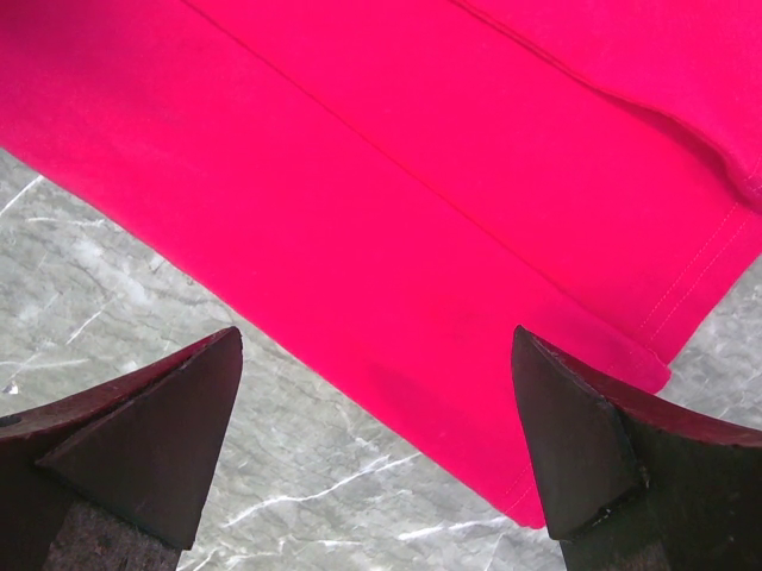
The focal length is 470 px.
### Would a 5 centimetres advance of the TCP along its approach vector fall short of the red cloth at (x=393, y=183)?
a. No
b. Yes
b. Yes

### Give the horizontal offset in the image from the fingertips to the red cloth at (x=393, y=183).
0.6 centimetres right.

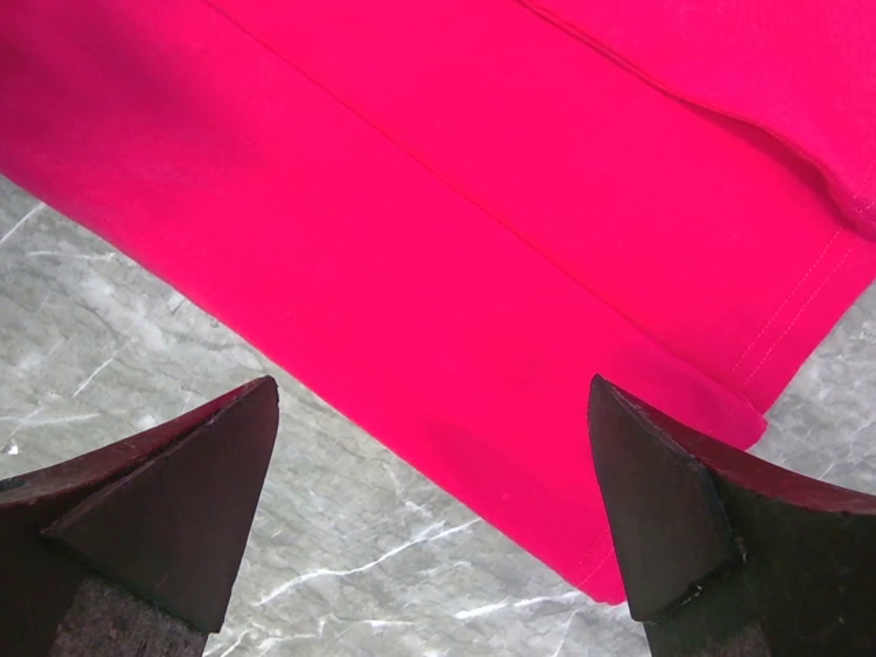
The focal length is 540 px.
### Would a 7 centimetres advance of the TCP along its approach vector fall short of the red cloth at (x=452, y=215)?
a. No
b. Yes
b. Yes

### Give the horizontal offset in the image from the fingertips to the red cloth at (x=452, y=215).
0.6 centimetres right.

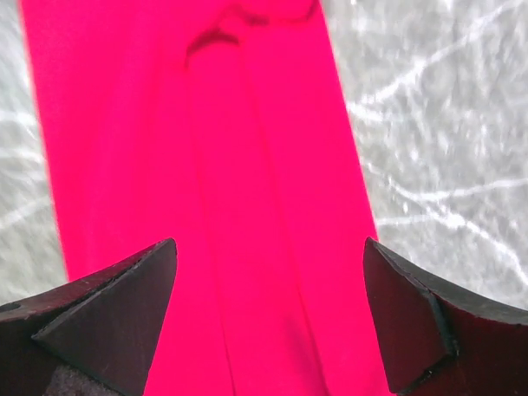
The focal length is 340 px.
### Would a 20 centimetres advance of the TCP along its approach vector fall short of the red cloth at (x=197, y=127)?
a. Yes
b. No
b. No

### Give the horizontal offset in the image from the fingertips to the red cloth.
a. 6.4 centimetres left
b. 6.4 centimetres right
a. 6.4 centimetres left

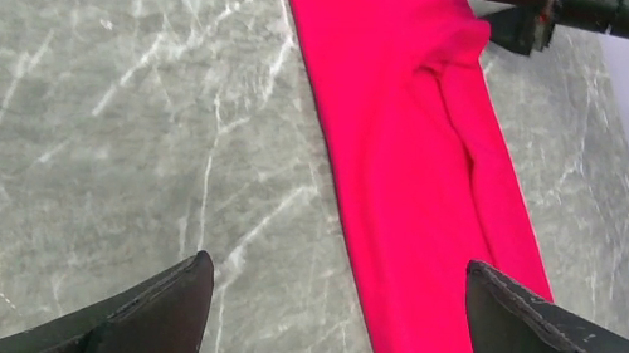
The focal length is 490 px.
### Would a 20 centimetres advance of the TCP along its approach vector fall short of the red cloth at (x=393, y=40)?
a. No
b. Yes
b. Yes

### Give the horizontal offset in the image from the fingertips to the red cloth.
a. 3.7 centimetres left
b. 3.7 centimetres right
b. 3.7 centimetres right

